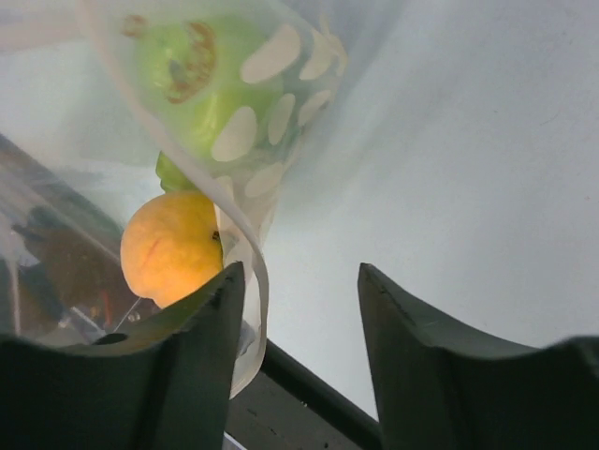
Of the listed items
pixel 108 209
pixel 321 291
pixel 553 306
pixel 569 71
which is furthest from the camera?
pixel 108 209

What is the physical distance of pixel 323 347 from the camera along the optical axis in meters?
0.379

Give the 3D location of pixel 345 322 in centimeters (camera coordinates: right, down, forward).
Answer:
(4.1, 9.3, 36.0)

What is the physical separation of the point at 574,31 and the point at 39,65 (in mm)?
488

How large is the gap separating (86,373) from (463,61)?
0.293 meters

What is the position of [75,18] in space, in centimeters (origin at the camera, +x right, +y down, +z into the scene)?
(-22.6, -20.6, 35.7)

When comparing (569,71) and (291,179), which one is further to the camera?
(291,179)

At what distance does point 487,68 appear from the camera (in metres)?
0.258

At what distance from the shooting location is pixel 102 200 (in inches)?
16.61

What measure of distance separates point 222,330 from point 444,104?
24.3 cm

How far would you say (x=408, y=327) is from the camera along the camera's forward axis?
82 millimetres

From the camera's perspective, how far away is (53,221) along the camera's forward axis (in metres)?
0.456

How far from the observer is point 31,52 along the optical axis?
1.274 feet

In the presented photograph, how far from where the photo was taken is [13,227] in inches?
18.86

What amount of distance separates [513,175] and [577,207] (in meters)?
0.050

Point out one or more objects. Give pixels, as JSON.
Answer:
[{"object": "orange fruit", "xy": [171, 248]}]

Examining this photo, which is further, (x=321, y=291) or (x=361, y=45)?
(x=321, y=291)

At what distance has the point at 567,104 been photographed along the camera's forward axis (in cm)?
24.8
